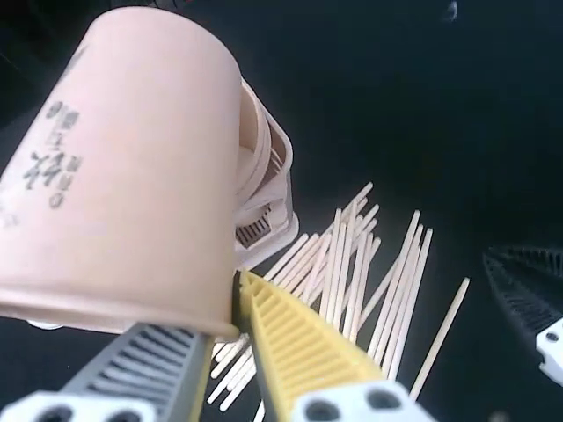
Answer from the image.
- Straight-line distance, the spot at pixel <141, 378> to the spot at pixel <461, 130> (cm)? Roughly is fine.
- It comes to 35 cm.
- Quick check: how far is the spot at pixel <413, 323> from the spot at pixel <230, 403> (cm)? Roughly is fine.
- The distance is about 16 cm.
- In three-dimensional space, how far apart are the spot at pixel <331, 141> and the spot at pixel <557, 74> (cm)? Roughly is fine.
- Somewhere around 21 cm.
